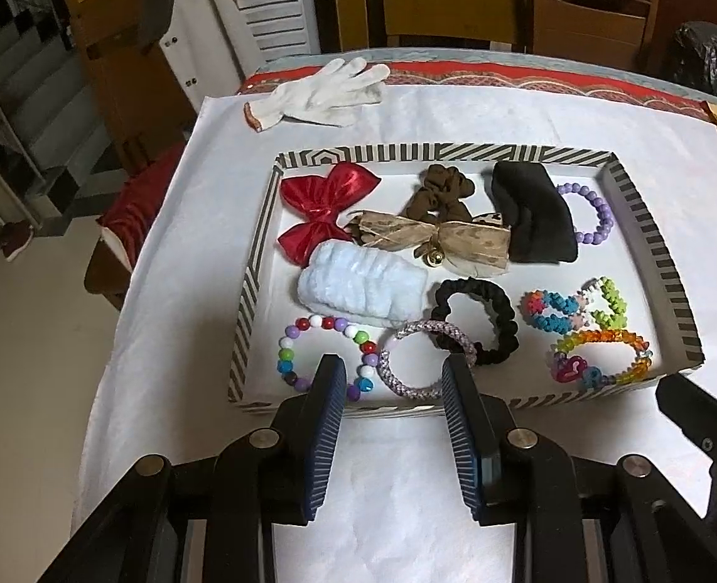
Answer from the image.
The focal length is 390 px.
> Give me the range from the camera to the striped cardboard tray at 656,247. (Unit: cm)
25.3 cm
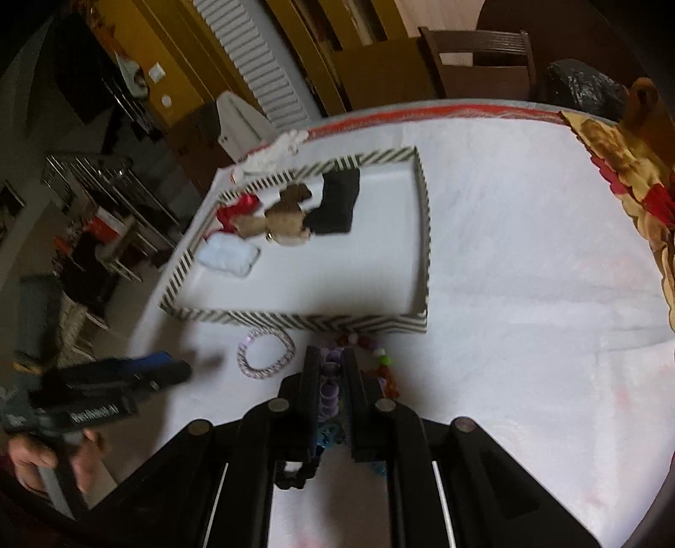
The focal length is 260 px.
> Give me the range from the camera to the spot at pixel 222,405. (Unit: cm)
22.7 cm
